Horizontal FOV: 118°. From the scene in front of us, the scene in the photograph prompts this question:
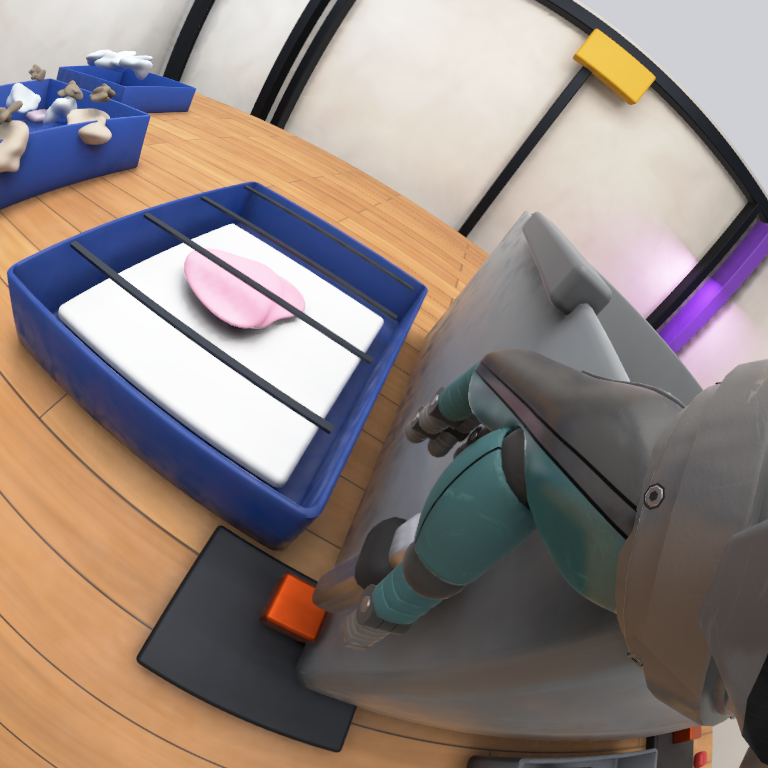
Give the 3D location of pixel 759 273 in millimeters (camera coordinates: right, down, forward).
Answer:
(2244, -660, 1329)

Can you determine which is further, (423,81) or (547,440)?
(423,81)

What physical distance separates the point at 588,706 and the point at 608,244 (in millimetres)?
2301

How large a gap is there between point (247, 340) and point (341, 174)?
4.506ft

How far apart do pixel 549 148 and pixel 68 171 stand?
2.12m

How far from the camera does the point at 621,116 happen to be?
1.36 meters

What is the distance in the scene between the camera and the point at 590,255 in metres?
1.88

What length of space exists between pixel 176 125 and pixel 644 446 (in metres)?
1.74

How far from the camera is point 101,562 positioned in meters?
0.27

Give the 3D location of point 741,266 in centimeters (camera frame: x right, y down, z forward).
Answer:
(210.6, -69.2, 138.2)

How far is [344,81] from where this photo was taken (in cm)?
166.0

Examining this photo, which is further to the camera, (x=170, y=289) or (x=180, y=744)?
(x=170, y=289)

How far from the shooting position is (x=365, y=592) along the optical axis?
126 millimetres

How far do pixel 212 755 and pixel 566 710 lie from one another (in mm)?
317

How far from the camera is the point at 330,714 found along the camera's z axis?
0.868ft

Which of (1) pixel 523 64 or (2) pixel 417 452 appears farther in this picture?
(1) pixel 523 64

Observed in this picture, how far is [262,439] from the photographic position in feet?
1.38

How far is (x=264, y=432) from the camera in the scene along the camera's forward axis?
0.43m

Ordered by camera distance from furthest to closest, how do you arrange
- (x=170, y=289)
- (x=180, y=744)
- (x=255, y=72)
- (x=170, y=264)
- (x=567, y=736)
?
(x=255, y=72)
(x=170, y=264)
(x=170, y=289)
(x=567, y=736)
(x=180, y=744)

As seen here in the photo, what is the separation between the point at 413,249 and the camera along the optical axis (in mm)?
1270

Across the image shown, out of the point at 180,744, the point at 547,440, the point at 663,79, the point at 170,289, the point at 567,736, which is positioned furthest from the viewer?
the point at 663,79

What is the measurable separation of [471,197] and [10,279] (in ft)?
6.94

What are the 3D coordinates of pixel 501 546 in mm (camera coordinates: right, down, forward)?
(30, 42, 86)
